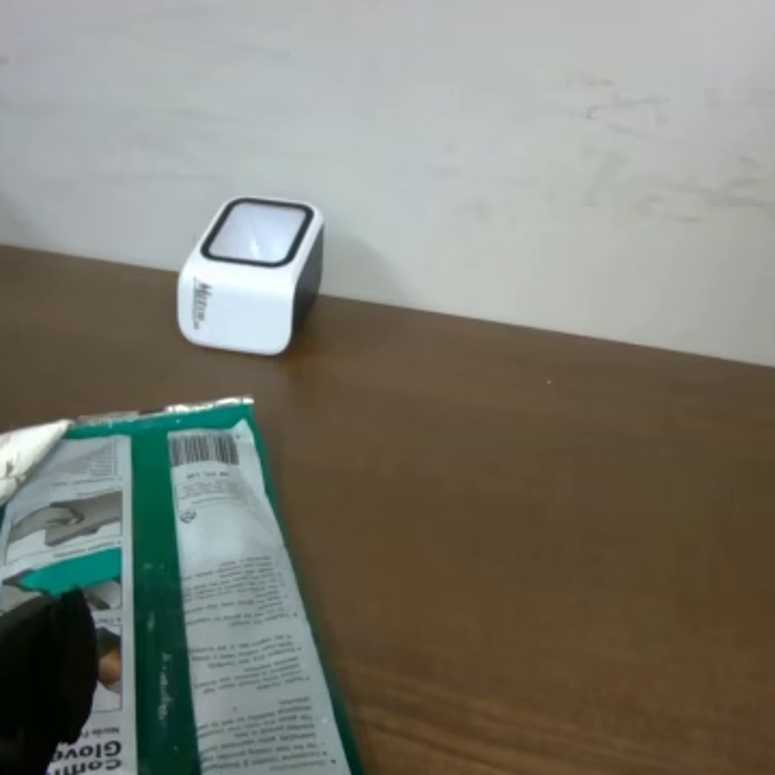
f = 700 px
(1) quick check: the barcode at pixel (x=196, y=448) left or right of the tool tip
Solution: Left.
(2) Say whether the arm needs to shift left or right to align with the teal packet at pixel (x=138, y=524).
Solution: Left.
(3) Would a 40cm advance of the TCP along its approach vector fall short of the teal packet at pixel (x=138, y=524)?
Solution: Nope.
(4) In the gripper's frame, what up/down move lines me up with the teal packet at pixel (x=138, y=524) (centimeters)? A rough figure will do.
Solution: Down: 13cm.
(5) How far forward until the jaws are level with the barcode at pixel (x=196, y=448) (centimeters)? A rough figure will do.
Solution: Roughly 28cm.
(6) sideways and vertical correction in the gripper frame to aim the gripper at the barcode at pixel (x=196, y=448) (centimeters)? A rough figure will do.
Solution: Left: 13cm, down: 13cm.
